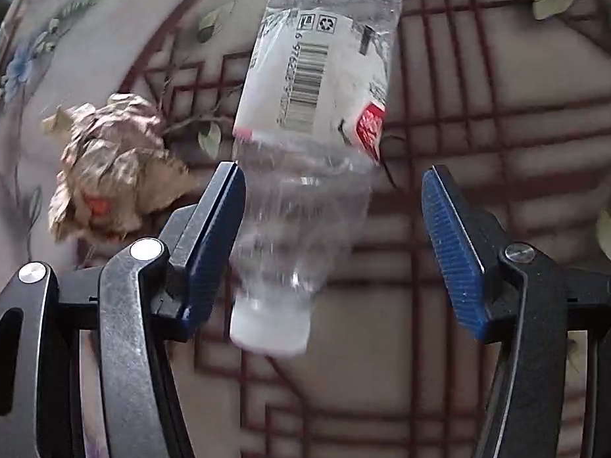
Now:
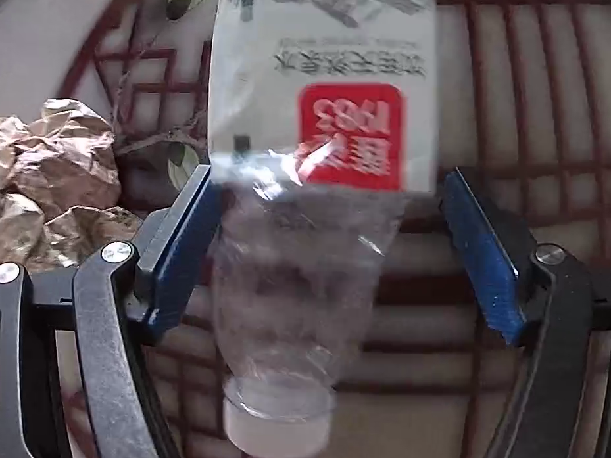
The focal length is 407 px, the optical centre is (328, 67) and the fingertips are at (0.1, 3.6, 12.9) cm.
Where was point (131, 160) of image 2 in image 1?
[172, 137]
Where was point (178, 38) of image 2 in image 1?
[205, 54]
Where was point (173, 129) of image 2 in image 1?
[202, 112]
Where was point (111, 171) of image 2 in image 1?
[159, 138]
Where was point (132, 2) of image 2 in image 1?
[171, 33]
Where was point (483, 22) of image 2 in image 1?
[408, 29]
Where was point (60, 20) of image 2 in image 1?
[112, 48]
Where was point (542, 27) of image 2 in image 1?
[452, 27]
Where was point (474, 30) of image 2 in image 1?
[402, 34]
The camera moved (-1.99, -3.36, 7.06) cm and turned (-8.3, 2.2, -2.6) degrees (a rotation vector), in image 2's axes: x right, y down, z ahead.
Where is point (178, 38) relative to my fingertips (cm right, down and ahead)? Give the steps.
In image 1: (205, 54)
Lens distortion: small
Without the rotation = (205, 54) rotated by (8.3, -2.2, 2.6) degrees = (188, -12)
Shift in y = -12 - 38 = -50 px
Pixels from centre = -12 - 67 = -79 px
Depth = (focal length * move down - pixels from centre * move ahead) / shift = (407 * (-3.36) - (-79) * 7.06) / (-50) = (-1367.52 - (-557.74)) / (-50) = -809.78 / (-50) = 16.2 cm
Right of the camera ≈ -6.3 cm
Down from the camera ≈ -1.2 cm
Offset = (right, down, depth) - fingertips = (-6.3, -1.2, 16.2) - (0.1, 3.6, 12.9) = (-6.4, -4.8, 3.3) cm
Between the fingers? no
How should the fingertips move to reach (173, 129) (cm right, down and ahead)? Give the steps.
In image 1: (202, 112)
Lens distortion: small
Without the rotation = (202, 112) rotated by (8.3, -2.2, 2.6) degrees = (185, 47)
Shift in y = 47 - 129 = -82 px
Pixels from centre = 47 - 67 = -20 px
Depth = (focal length * move down - pixels from centre * move ahead) / shift = (407 * (-3.36) - (-20) * 7.06) / (-82) = (-1367.52 - (-141.2)) / (-82) = -1226.32 / (-82) = 15.0 cm
Right of the camera ≈ -6.1 cm
Down from the camera ≈ 2.4 cm
Offset = (right, down, depth) - fingertips = (-6.1, 2.4, 15.0) - (0.1, 3.6, 12.9) = (-6.2, -1.2, 2.1) cm
Between the fingers? no
